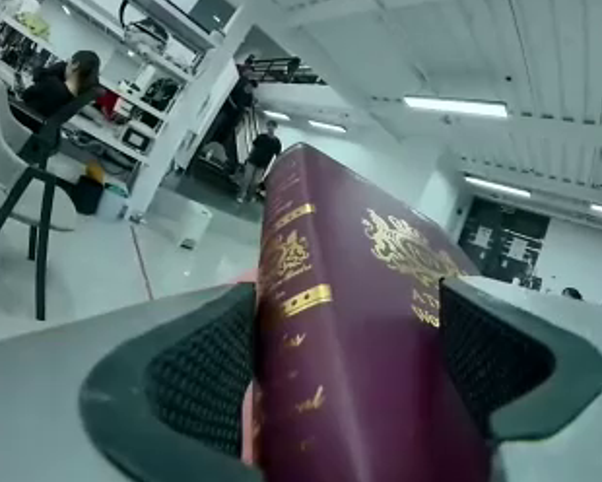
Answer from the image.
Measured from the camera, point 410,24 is 2.11 m away.
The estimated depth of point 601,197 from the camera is 3.18 m.
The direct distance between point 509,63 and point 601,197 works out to 3.17 m.
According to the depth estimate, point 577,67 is 1.48 m from the camera.
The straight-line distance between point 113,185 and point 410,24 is 3.14 m.
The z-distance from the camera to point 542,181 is 3.83 m.
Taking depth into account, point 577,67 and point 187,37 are 3.71 m apart.
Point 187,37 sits 2.41 m from the camera.
